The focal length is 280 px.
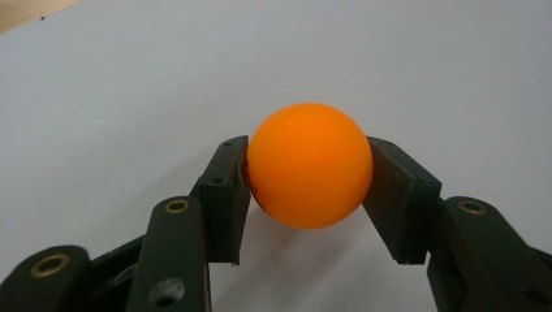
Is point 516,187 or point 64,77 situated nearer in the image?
point 516,187

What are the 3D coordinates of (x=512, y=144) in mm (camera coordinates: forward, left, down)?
(152, -128, -6)

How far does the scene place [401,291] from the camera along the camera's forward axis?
11.4 centimetres

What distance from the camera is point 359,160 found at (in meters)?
0.078

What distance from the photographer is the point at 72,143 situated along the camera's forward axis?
0.142 meters

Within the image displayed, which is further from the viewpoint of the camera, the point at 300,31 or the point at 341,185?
the point at 300,31

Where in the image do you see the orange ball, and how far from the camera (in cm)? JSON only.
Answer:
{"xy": [310, 164], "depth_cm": 7.4}

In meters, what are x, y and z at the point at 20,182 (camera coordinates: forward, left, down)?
(0.132, 0.120, 0.012)

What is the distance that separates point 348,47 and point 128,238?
167mm

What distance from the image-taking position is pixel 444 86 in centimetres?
17.1

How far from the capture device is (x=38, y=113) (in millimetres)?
151

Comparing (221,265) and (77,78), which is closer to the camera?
(221,265)

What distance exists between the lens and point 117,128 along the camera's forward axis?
14.8 centimetres

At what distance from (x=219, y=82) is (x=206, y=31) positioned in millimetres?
47

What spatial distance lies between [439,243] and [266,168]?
0.048 m

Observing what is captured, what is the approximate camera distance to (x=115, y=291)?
60 millimetres

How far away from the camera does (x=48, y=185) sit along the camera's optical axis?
0.131m

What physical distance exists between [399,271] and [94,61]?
20.0cm
